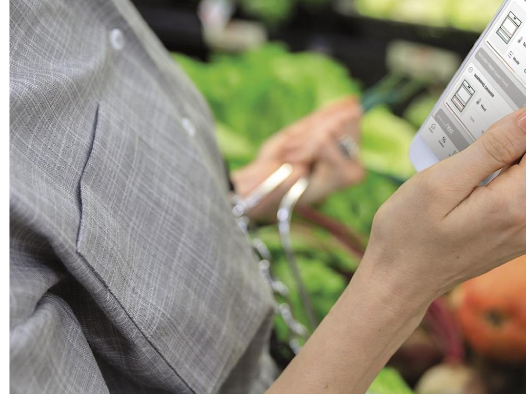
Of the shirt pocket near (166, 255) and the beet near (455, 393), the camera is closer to the shirt pocket.
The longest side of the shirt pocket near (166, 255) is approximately 16.4 cm.
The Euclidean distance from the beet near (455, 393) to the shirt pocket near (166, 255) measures 35.1 cm.
